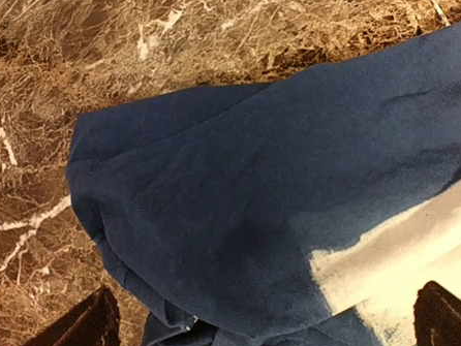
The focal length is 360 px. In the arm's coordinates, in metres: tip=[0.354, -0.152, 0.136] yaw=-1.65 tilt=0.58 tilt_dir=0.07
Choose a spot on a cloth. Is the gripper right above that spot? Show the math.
Cloth: at (279, 218)
Spot straight below the gripper: (280, 259)
Gap right in the image ≈ -0.001 m
Gap up in the image ≈ 0.019 m
Image right, in the arm's axes = (cos(yaw), sin(yaw)) = (cos(-1.65), sin(-1.65)) = (-0.079, -0.997)
Image up, in the arm's axes = (-sin(yaw), cos(yaw)) = (0.997, -0.079)
Move = gap right × image right + gap up × image up = -0.001 × (-0.079, -0.997) + 0.019 × (0.997, -0.079) = (0.019, -0.001) m
New position = tip + move = (0.354, -0.152) + (0.019, -0.001) = (0.373, -0.153) m
Distance to move = √(0.019² + (-0.001)²) = 0.019 m
Lined up (within 0.02 m)? 0.019 < 0.02, so yes
